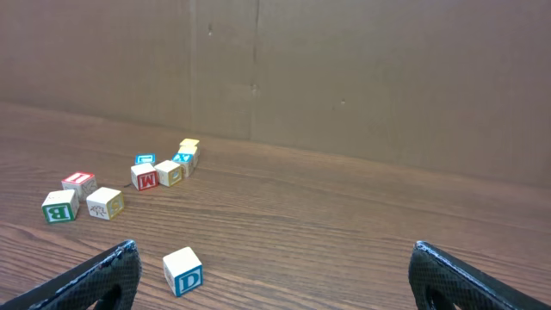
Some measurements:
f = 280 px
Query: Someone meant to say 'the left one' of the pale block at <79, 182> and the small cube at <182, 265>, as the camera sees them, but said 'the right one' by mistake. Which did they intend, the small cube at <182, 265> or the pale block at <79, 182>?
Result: The pale block
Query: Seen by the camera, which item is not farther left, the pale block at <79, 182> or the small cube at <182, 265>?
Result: The small cube
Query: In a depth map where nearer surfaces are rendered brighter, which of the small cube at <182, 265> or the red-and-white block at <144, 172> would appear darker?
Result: The red-and-white block
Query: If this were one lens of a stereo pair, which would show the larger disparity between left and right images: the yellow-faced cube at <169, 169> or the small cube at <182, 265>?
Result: The small cube
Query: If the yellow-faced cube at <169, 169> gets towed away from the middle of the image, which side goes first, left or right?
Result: Left
